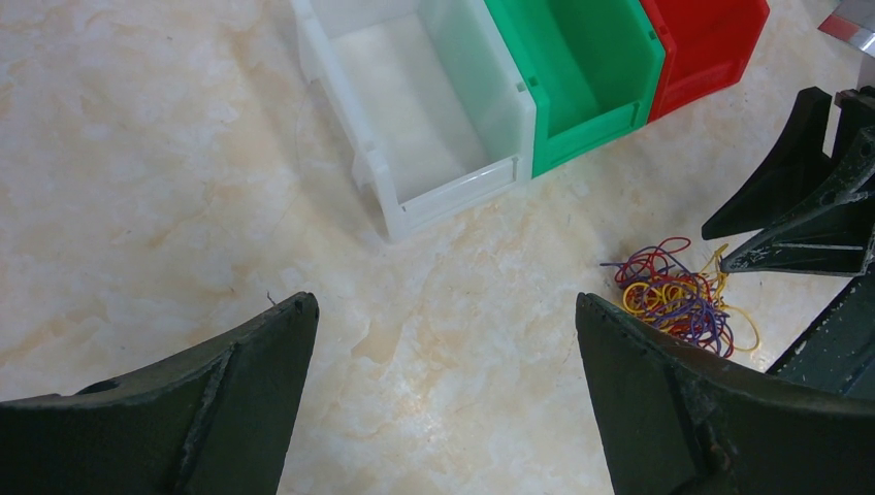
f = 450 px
Query: Pulling the red bin near column 709, row 30 toward the side edge of the photo it's closest to: left or right?
a) left
b) right
Result: b
Query: To look directly at the red bin near column 709, row 30, should a person sharing the camera's viewpoint turn right or left?
a) right
b) left
Result: a
